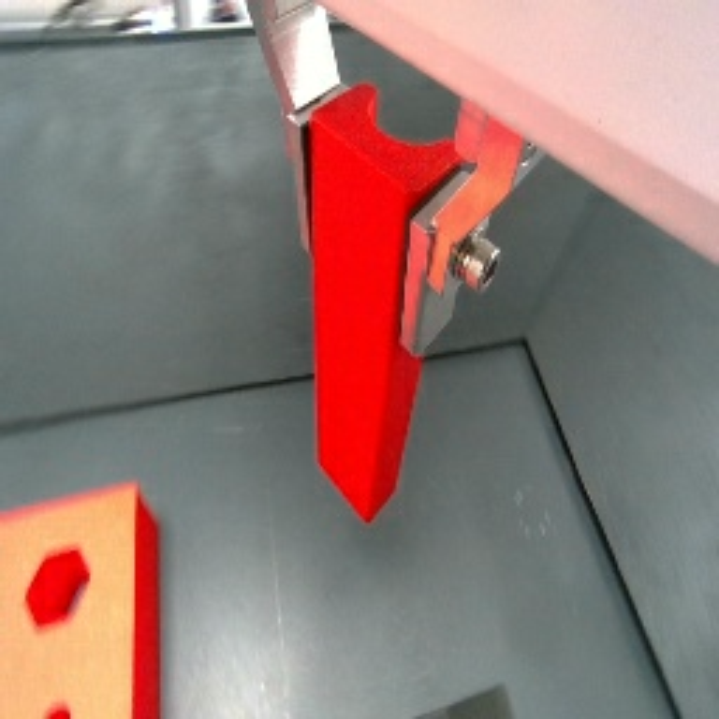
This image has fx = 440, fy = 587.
distance camera the spot at (226,214)
In cm, please. Format: JSON

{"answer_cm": 35.0}

In this photo, does the spot at (169,265) lie less than 49 cm from the point the shot was taken from? Format: JSON

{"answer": true}

Between the spot at (226,214) and the spot at (301,203), how far is it, in cm? Format: JSON

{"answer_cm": 22.2}

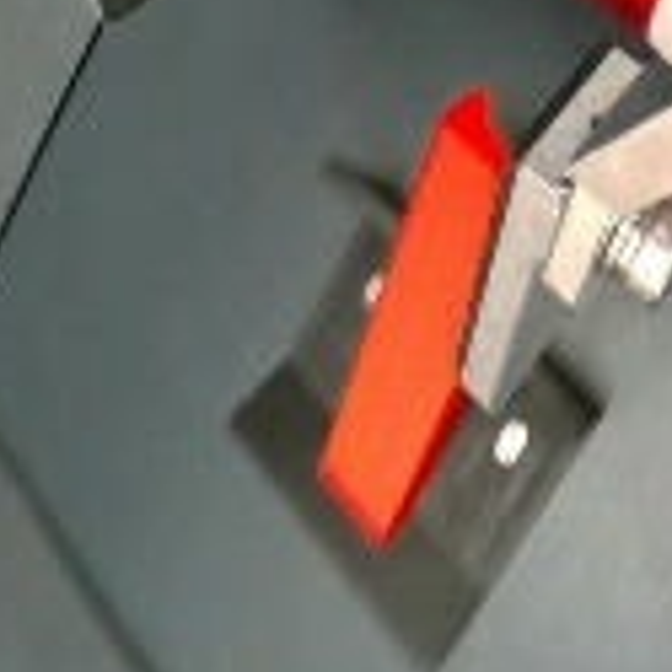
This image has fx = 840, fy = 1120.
distance camera the spot at (486,174)
In cm, please. Format: JSON

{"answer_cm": 25.9}

In this photo, does the spot at (481,185) lie less than 35 cm from the point the shot was taken from? Format: JSON

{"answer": true}

Between the spot at (518,567) and the spot at (40,588), how far is it, in cm? Format: JSON

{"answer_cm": 24.6}

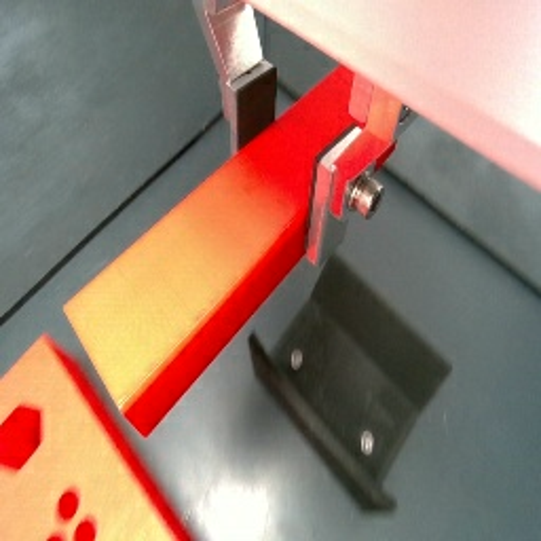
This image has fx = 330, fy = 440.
distance camera the spot at (417,493)
In cm, please. Format: JSON

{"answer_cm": 25.8}

In this photo, does the spot at (320,64) lie less than 90 cm from the point the shot was taken from? Format: JSON

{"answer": true}

Between the spot at (193,210) and the spot at (417,493), how far is it, in cm? Format: JSON

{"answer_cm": 24.3}

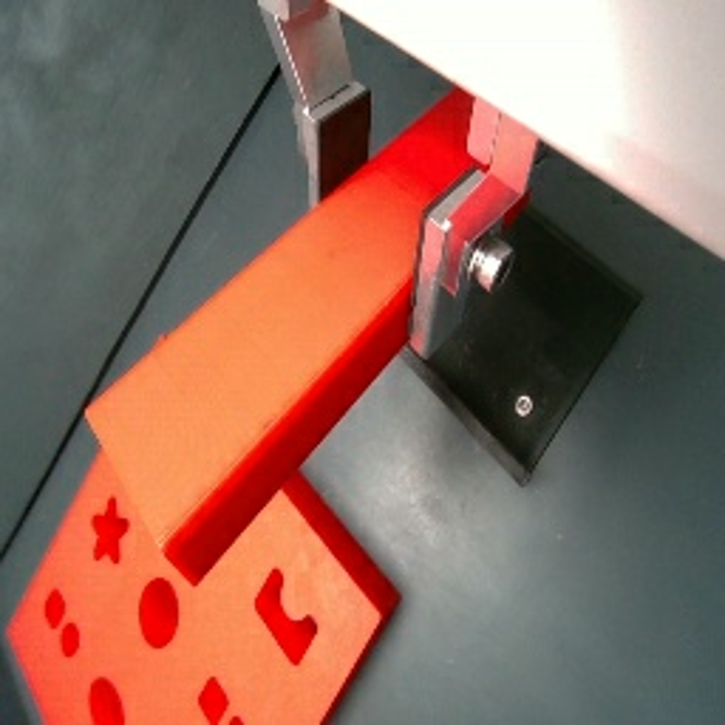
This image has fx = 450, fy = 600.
distance camera the spot at (723,375)
In cm, please. Format: JSON

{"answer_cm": 25.9}

In this photo, does the spot at (460,239) lie less than 20 cm from the point the shot was taken from? Format: JSON

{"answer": true}

Between the spot at (723,375) and the spot at (604,295), how far is it, in cm? Format: JSON

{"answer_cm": 7.7}

